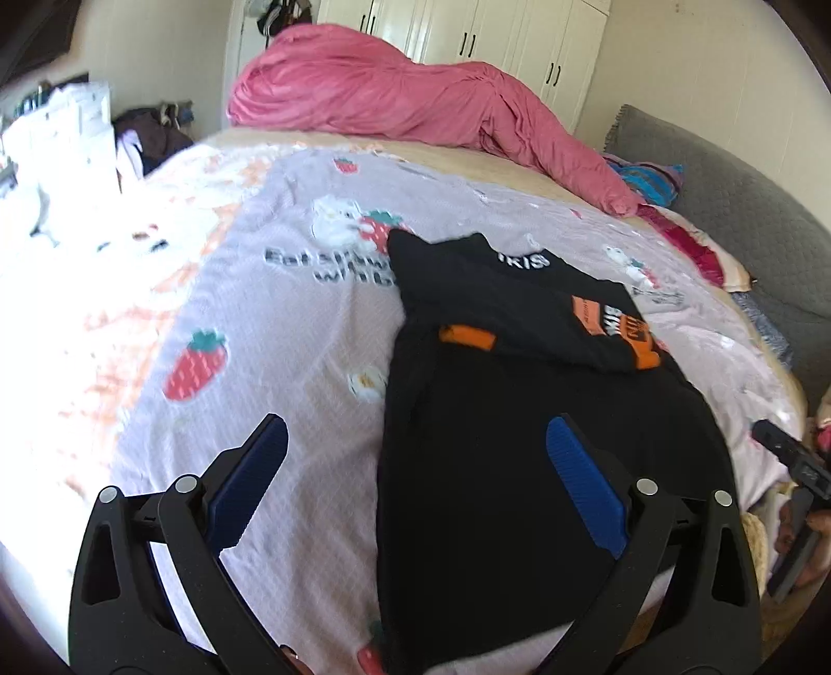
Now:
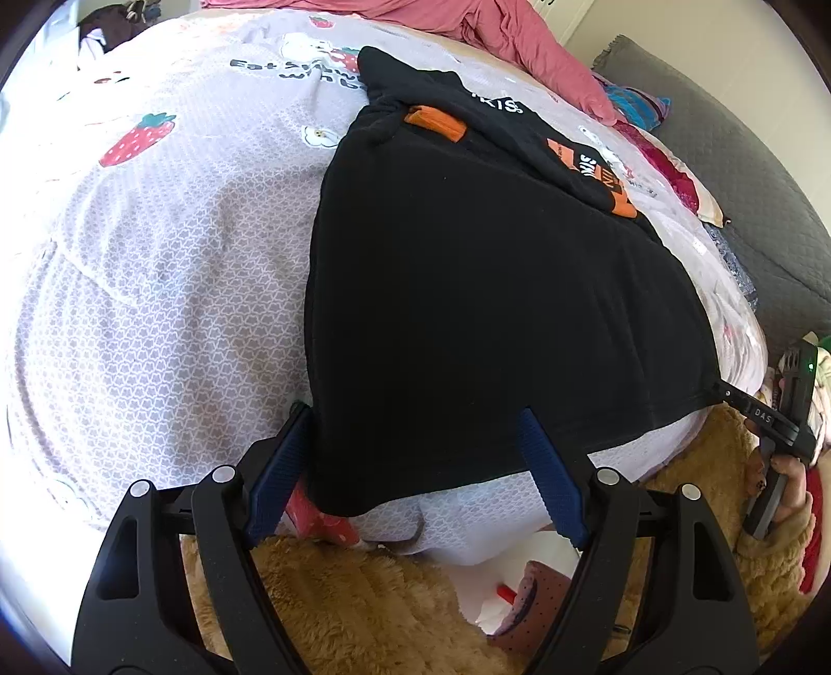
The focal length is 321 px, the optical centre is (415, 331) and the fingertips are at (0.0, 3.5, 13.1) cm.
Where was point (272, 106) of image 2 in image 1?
[316, 335]
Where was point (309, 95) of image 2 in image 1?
[348, 318]
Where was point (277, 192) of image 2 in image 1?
[341, 473]
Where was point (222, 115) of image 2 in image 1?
[269, 345]
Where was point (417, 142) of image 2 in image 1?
[453, 373]
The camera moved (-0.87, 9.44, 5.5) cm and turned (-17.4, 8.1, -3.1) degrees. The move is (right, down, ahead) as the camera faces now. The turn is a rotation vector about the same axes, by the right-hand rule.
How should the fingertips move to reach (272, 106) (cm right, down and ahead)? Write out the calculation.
Same point in image 1: (316, 335)
Lens distortion: too large to triangulate
Depth by eye ~ 18.2 cm
Right of the camera ~ -10.9 cm
Down from the camera ~ -17.2 cm
Offset = (right, down, depth) - fingertips = (-10.9, -17.2, 18.2) - (0.0, 3.5, 13.1) = (-10.9, -20.7, 5.1) cm
Is that point where the fingertips would close? no
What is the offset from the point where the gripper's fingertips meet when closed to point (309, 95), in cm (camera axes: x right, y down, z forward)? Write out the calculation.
Same point in image 1: (348, 318)
Lens distortion: too large to triangulate
Depth by eye ~ 20.5 cm
Right of the camera ~ -8.9 cm
Down from the camera ~ -19.9 cm
Offset = (right, down, depth) - fingertips = (-8.9, -19.9, 20.5) - (0.0, 3.5, 13.1) = (-8.9, -23.4, 7.4) cm
Is that point where the fingertips would close? no
